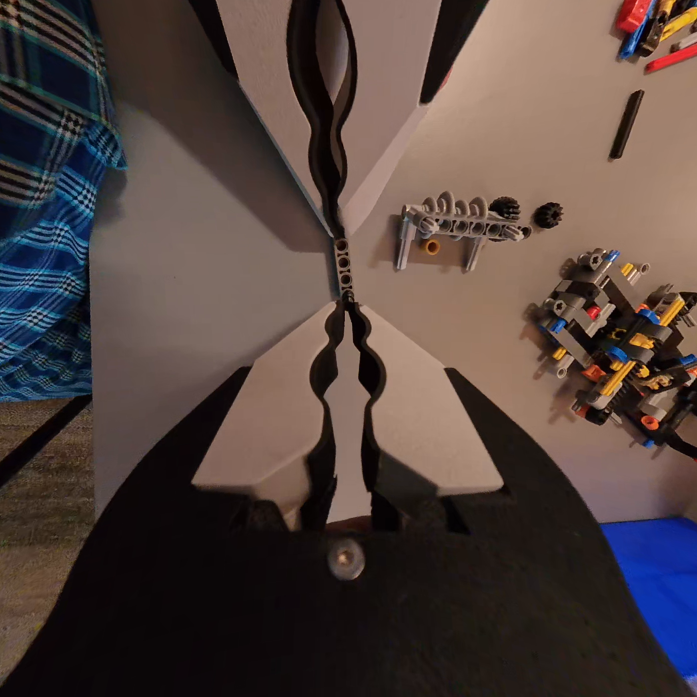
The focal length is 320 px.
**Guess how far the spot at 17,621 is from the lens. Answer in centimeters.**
That's 106.3 centimeters.

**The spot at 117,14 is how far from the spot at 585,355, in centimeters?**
Looks like 27.8 centimeters.

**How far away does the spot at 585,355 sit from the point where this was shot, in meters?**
About 0.203 meters.

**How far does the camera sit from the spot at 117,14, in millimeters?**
Depth: 111 millimeters.

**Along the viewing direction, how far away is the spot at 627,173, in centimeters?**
The spot at 627,173 sits about 17.9 centimeters away.

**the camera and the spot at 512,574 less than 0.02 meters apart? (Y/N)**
N.

